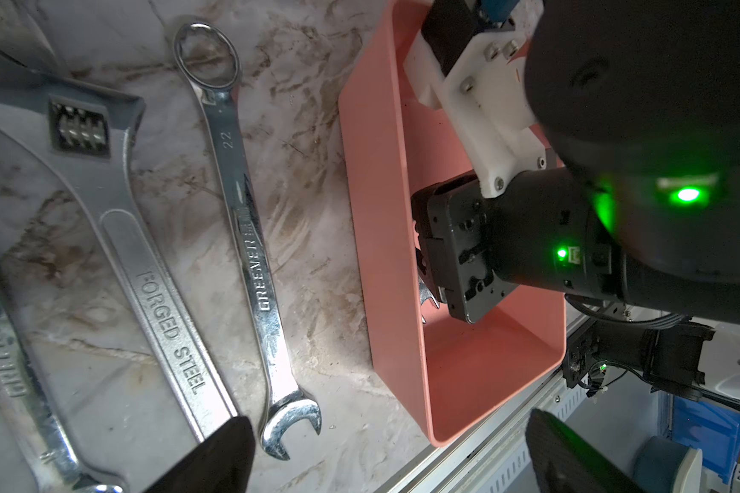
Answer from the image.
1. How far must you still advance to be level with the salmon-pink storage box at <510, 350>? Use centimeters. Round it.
That'd be 14 cm.
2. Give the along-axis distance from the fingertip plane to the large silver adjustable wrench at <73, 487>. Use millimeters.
The large silver adjustable wrench at <73, 487> is 22 mm ahead.
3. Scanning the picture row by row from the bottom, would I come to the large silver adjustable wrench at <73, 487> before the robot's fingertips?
Yes.
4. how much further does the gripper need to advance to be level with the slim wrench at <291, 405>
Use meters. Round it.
Around 0.08 m forward.
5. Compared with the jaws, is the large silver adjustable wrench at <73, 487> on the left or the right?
Looks like left.
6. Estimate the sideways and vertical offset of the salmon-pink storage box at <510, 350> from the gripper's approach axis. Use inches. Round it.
Aligning the claw with the salmon-pink storage box at <510, 350> in the gripper's frame takes 4 in right and 4 in down.
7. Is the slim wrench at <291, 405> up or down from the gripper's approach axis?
For pointing at the slim wrench at <291, 405>, the required vertical shift in gripper coordinates is down.
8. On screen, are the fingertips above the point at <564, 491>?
Yes.
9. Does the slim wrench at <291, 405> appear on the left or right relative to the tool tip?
Easy: left.
